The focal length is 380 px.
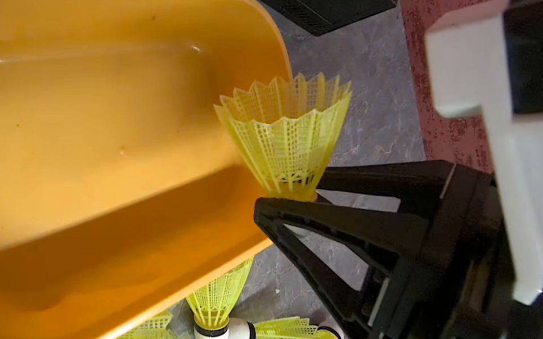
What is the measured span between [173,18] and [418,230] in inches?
7.38

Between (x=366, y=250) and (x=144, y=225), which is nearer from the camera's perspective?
(x=366, y=250)

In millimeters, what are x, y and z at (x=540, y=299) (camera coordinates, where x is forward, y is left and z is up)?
(161, -91, -42)

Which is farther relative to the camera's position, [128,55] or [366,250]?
[128,55]

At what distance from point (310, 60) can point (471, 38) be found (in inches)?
12.46

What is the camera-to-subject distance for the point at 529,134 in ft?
0.44

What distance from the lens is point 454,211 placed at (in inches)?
6.86

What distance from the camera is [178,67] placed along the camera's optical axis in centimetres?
29.0

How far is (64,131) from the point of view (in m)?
0.22

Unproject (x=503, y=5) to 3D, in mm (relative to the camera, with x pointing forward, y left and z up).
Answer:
(132, -67, 47)

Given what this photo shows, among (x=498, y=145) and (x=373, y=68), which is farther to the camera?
(x=373, y=68)

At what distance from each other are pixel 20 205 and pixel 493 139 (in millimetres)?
221

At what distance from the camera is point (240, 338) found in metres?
0.30

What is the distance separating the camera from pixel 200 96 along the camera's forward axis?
12.05 inches

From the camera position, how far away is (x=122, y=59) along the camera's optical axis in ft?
0.82

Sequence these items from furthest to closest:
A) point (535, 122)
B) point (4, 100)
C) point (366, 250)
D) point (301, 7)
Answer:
point (301, 7) → point (4, 100) → point (366, 250) → point (535, 122)

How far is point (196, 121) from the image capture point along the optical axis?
30.2cm

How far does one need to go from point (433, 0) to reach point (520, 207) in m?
0.61

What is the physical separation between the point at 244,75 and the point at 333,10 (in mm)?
138

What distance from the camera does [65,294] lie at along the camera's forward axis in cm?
20.6

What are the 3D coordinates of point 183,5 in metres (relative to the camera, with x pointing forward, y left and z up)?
(0.234, 0.057, 0.099)

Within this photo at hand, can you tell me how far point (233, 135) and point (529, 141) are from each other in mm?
112

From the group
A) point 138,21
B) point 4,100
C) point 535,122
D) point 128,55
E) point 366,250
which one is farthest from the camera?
point 128,55
